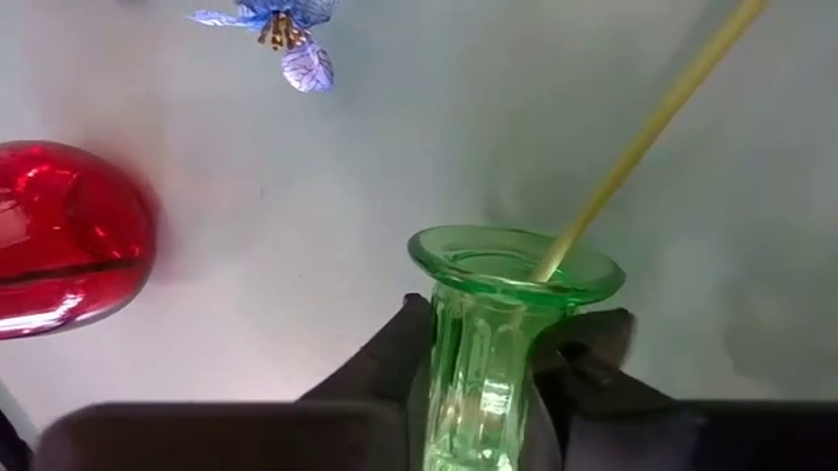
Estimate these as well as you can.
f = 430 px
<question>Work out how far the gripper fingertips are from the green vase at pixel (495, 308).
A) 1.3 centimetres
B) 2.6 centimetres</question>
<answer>B)</answer>
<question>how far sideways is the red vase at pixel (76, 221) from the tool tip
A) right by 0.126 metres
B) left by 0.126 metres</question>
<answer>B)</answer>
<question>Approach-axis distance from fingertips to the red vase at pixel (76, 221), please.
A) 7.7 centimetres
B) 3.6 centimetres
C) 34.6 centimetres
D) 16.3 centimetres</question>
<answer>B)</answer>
